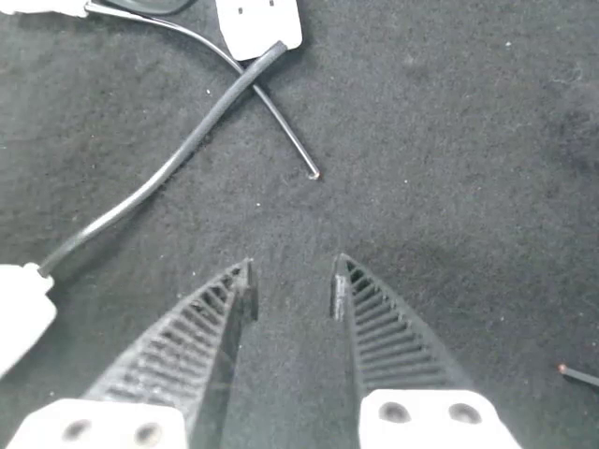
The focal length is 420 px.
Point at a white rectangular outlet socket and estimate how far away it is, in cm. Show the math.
Position in the image: (253, 23)
Edges: (221, 31), (299, 18)
Span in pixels = sqrt((299 - 221)^2 + (31 - 18)^2) = 79 px
Actual span: about 3.0 cm
Distance = focal length * actual span / span in pixels = 420 * 3.0 / 79 = 15.9 cm
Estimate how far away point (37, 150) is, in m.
0.184
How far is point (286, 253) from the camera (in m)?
0.167
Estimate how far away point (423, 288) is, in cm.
16.0
